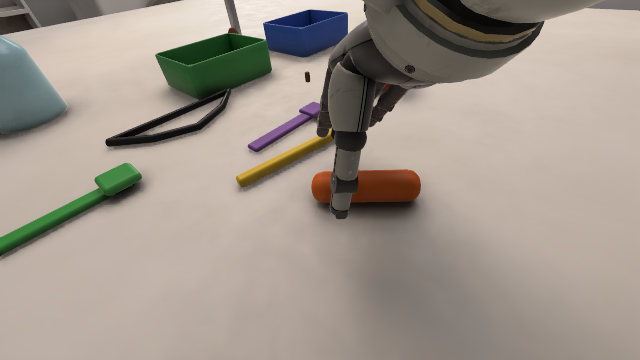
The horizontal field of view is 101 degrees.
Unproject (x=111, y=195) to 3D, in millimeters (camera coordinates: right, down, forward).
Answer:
(-203, 15, 261)

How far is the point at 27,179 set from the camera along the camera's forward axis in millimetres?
297

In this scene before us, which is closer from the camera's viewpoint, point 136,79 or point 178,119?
point 178,119

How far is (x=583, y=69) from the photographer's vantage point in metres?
0.404

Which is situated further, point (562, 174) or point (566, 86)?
point (566, 86)

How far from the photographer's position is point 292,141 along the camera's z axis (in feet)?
1.033

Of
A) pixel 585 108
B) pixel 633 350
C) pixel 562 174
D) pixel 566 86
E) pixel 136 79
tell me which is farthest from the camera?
pixel 136 79

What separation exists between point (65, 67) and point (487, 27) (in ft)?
2.826

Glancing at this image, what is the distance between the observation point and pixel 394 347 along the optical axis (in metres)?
0.150

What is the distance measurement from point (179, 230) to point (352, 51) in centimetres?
19.4

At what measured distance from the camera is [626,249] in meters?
0.183

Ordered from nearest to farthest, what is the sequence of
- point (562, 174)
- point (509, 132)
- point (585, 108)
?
1. point (562, 174)
2. point (509, 132)
3. point (585, 108)

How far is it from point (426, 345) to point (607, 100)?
15.61 inches

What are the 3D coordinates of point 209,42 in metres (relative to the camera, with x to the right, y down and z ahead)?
(-0.205, -0.255, 0.498)

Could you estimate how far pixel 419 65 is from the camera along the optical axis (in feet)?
0.306

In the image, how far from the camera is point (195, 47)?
48.3 cm

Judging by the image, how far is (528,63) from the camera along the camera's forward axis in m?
0.437

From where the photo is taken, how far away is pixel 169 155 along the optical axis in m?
0.312

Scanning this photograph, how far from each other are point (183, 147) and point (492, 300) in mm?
333

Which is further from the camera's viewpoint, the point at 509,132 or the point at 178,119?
the point at 178,119

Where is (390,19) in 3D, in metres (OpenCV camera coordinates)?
(0.023, -0.052, 0.087)

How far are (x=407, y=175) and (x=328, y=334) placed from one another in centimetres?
12.9

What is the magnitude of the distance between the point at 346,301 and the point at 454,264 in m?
0.079
